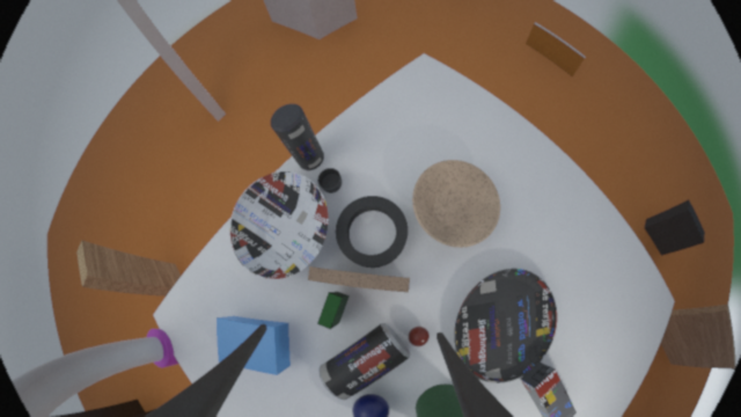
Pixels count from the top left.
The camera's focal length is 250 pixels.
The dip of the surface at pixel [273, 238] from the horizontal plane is 1 degree.
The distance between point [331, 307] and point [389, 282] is 8.8 centimeters.
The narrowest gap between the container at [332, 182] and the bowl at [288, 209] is 2.2 centimeters.
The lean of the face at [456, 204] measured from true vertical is 90 degrees.
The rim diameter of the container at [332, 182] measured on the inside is 3.7 centimeters.
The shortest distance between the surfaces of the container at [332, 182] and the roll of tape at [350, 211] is 3.9 centimeters.
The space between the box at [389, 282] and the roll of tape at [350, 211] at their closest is 1.3 centimeters.
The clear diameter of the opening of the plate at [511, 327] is 18.4 centimeters.
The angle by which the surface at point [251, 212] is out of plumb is 45 degrees.
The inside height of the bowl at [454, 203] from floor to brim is 3.0 centimeters.
